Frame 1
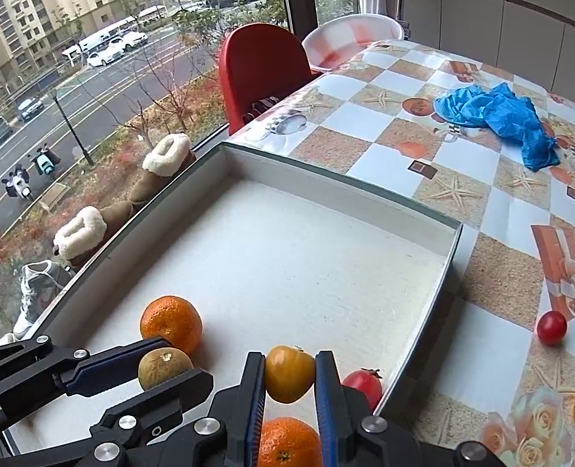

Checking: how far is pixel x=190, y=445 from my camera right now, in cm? It's about 6.5 cm away.
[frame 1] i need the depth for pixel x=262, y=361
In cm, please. I'd say 11.1 cm.
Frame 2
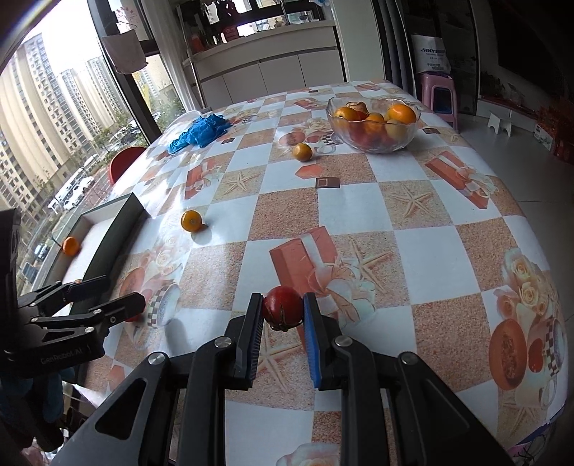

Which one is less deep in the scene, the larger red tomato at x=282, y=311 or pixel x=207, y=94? Looks like the larger red tomato at x=282, y=311.
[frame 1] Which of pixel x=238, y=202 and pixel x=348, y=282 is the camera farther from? The more distant is pixel x=238, y=202.
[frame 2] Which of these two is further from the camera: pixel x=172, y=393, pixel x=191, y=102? Pixel x=191, y=102 is deeper.
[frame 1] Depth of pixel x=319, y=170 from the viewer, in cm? 24.2 cm.
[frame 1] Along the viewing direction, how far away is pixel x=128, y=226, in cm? The depth is 23.3 cm.
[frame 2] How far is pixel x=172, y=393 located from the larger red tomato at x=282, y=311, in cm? Straight line: 6.4 cm.
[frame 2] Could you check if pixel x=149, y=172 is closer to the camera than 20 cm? no
